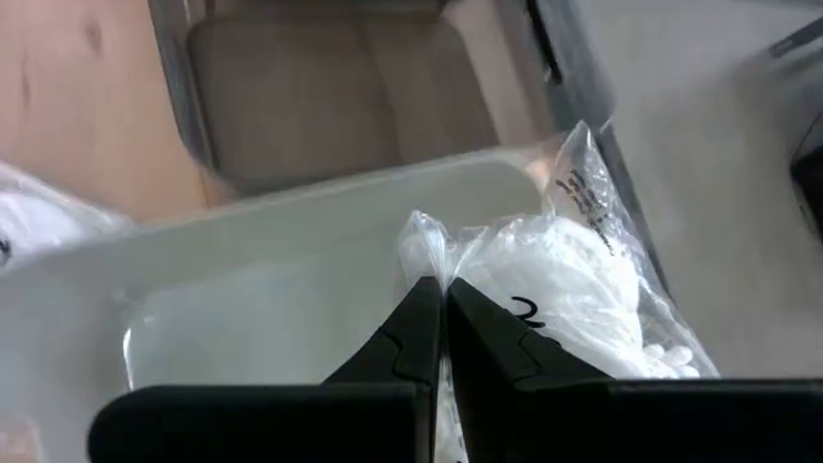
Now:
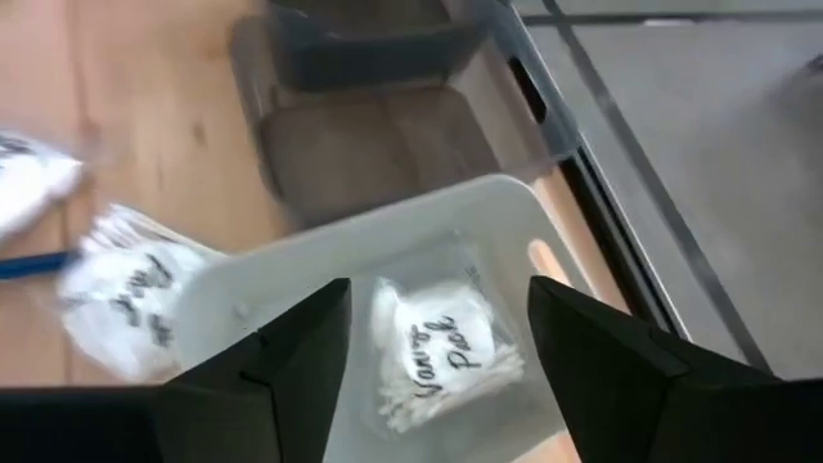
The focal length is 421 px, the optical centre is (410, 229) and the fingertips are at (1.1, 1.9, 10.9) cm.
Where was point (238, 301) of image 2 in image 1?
[118, 291]
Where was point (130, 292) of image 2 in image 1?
out of view
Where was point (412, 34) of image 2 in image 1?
out of view
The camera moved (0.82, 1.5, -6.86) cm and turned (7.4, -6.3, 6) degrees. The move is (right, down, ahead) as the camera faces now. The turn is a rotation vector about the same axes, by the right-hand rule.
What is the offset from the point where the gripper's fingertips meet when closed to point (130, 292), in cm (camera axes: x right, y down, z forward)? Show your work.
Same point in image 1: out of view, so can't triangulate
Estimated depth ≈ 22.5 cm
Right of the camera = (x - centre x) × depth / focal length = (130 - 410) × 22.5 / 421 = -15.0 cm
Down from the camera = (y - centre y) × depth / focal length = (292 - 229) × 22.5 / 421 = 3.4 cm
Offset = (right, down, depth) - fingertips = (-15.0, 3.4, 22.5) - (1.1, 1.9, 10.9) = (-16.1, 1.5, 11.6) cm
Would closing now pinch that exact spot? no
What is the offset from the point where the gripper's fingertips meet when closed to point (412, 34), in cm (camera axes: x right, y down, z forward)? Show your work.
Same point in image 1: out of view, so can't triangulate
Estimated depth ≈ 30.4 cm
Right of the camera = (x - centre x) × depth / focal length = (412 - 410) × 30.4 / 421 = 0.1 cm
Down from the camera = (y - centre y) × depth / focal length = (34 - 229) × 30.4 / 421 = -14.1 cm
Offset = (right, down, depth) - fingertips = (0.1, -14.1, 30.4) - (1.1, 1.9, 10.9) = (-1.0, -16.0, 19.5) cm
Would closing now pinch that exact spot? no
